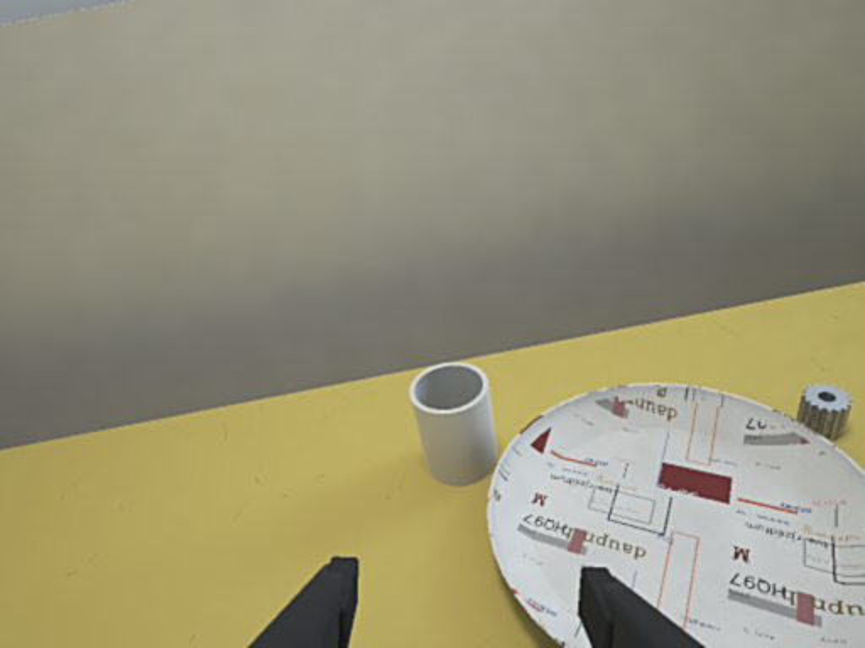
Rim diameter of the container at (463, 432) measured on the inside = 3.2cm
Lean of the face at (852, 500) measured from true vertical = 51 degrees
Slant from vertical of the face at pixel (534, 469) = 60 degrees
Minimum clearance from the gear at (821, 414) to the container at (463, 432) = 14.1cm
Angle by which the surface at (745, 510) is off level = 0 degrees
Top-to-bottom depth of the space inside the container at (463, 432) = 3.9cm
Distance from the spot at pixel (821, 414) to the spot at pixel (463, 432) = 16.0cm
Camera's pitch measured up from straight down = 58 degrees
